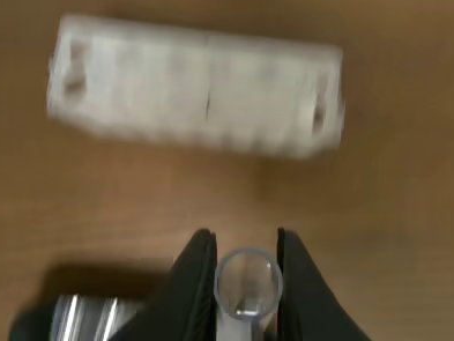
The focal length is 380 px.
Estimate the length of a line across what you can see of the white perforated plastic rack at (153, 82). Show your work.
Actual span: about 9.9 cm
Edge pixels: (190, 144), (204, 31)
Span in pixels = sqrt((204 - 190)^2 + (144 - 31)^2) = 114 px
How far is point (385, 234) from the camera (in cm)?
31.1
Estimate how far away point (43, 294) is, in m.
0.29
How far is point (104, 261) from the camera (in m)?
0.30
